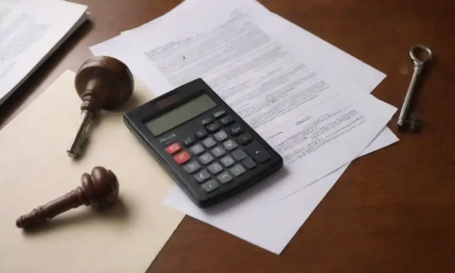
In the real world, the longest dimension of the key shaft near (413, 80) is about 8.7 cm.
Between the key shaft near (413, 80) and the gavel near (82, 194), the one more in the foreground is the gavel.
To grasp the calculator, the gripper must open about 8.6 cm.
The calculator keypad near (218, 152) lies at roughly 61.7 cm from the camera.
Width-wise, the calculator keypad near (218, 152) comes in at 8.5 cm.
